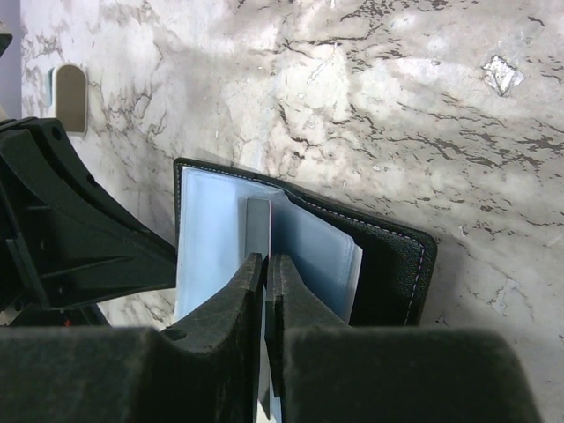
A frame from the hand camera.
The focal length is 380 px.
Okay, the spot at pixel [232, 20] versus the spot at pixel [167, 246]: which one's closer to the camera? The spot at pixel [232, 20].
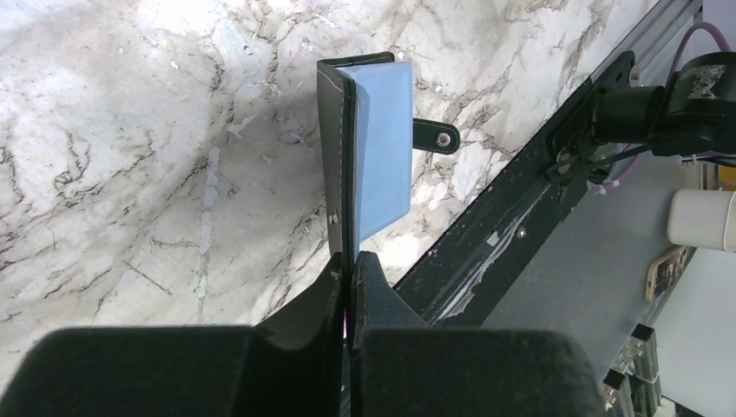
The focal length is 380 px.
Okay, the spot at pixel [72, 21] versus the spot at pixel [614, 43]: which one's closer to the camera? The spot at pixel [72, 21].
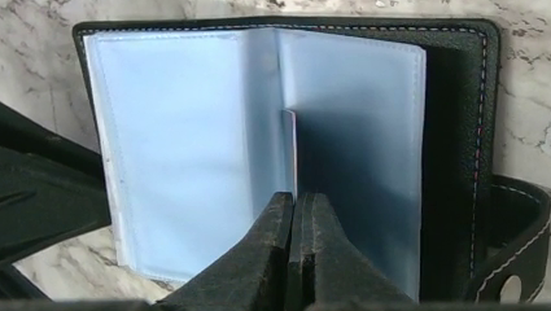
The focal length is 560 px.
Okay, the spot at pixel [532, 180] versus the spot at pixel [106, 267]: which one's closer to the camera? The spot at pixel [532, 180].
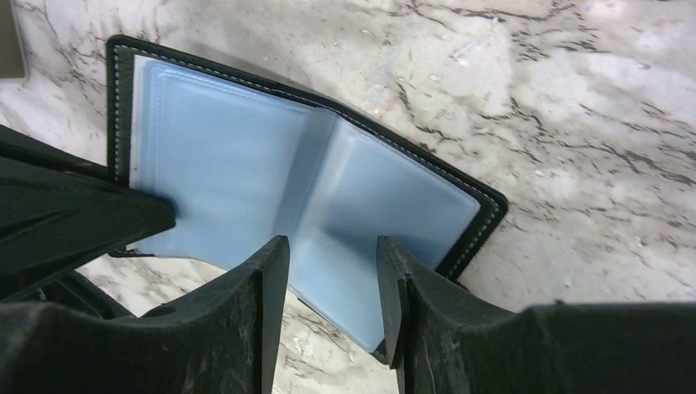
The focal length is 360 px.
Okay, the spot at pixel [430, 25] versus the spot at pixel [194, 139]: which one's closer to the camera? The spot at pixel [430, 25].
